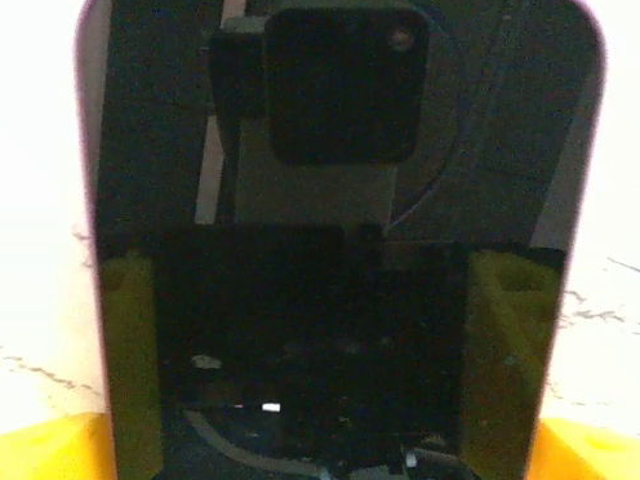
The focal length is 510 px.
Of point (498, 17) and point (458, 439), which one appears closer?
point (498, 17)

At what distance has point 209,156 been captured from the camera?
3.12 inches

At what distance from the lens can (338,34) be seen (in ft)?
0.241

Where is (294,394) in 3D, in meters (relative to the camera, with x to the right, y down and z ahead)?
(-0.005, 0.028, 0.091)

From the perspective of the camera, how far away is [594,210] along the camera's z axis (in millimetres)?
87

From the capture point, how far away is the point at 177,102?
77 mm

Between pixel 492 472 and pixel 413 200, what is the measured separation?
0.056 metres

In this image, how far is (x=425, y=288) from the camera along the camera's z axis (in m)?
0.086

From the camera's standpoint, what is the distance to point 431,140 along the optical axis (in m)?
0.079

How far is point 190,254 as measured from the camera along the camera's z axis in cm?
8.4

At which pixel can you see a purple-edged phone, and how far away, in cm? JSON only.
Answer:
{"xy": [336, 256], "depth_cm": 8.4}

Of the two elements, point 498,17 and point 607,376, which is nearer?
point 498,17

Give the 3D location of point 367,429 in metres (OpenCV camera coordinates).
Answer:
(0.009, 0.035, 0.093)

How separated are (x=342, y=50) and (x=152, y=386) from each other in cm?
6.5

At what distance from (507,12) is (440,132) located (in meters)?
0.019

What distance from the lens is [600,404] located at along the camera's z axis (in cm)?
9.7

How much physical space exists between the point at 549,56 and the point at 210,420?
0.082 meters
